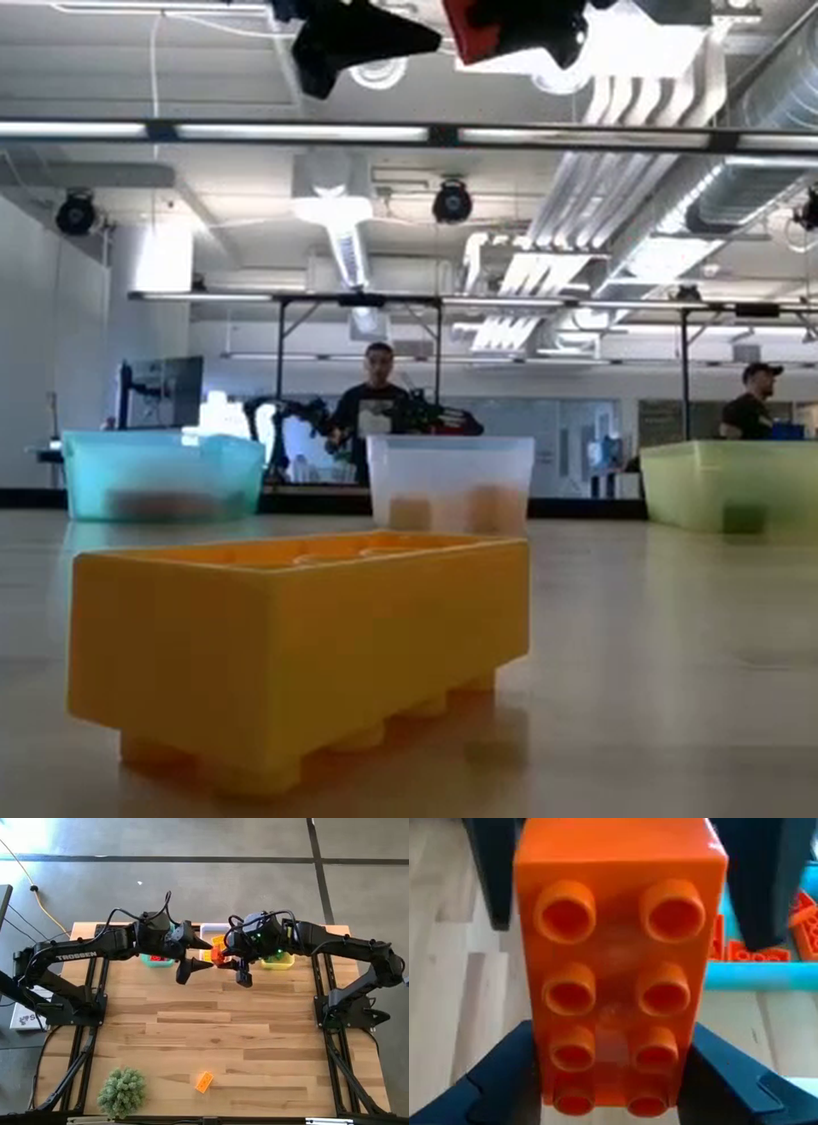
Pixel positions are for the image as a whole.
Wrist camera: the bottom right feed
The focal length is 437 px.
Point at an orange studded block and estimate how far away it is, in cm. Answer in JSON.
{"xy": [618, 951], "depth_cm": 7.4}
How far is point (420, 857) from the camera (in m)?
0.553
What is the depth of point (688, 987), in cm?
7.7
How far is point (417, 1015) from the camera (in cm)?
44.0
